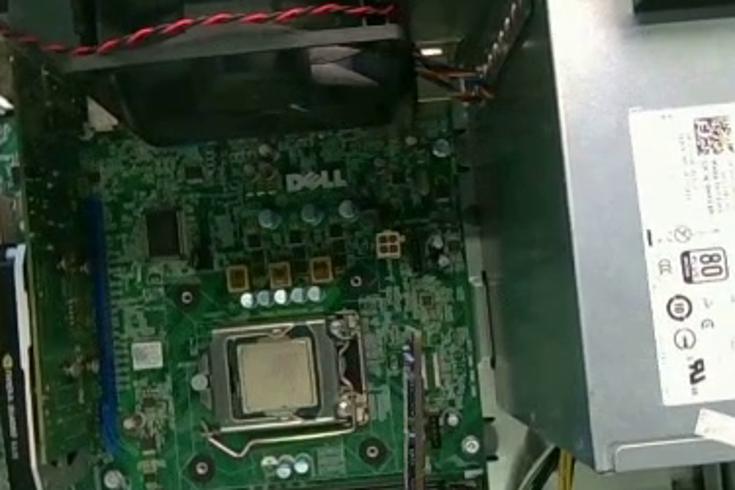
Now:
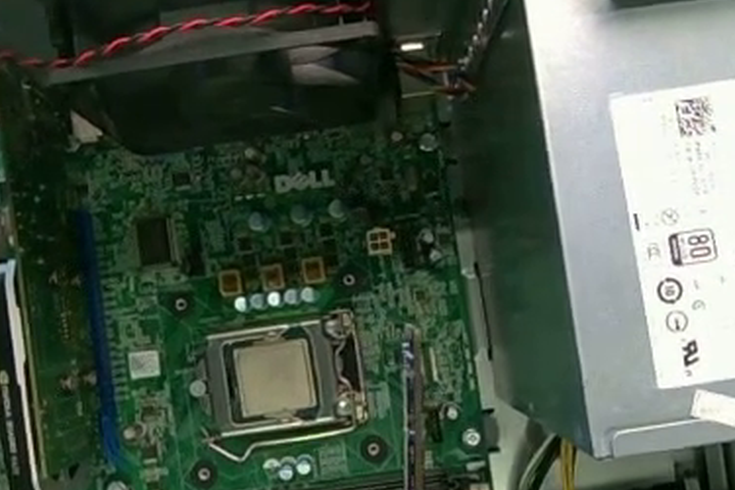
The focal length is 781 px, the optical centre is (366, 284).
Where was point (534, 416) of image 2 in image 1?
[534, 426]
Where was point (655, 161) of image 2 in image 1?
[671, 178]
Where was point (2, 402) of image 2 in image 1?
[5, 386]
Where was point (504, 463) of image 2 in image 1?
[502, 472]
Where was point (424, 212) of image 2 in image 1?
[434, 217]
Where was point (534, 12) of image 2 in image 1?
[557, 23]
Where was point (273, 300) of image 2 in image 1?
[279, 298]
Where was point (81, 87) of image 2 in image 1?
[101, 75]
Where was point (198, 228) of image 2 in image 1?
[208, 222]
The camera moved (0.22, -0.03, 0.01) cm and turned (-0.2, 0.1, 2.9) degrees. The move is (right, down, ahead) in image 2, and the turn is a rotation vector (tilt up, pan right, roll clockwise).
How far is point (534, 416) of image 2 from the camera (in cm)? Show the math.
In image 1: (534, 426)
Lens distortion: small
Corrected for the turn = (534, 426) rotated by (0.2, -0.1, -2.9) degrees = (539, 414)
Parallax in x = 539 - 534 = 5 px, too small to triangulate
Depth by eye ≈ 27.1 cm
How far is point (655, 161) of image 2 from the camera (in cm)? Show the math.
In image 1: (671, 178)
Lens distortion: small
Corrected for the turn = (671, 178) rotated by (0.2, -0.1, -2.9) degrees = (664, 160)
Parallax in x = 664 - 655 = 9 px, too small to triangulate
Depth by eye ≈ 20.5 cm
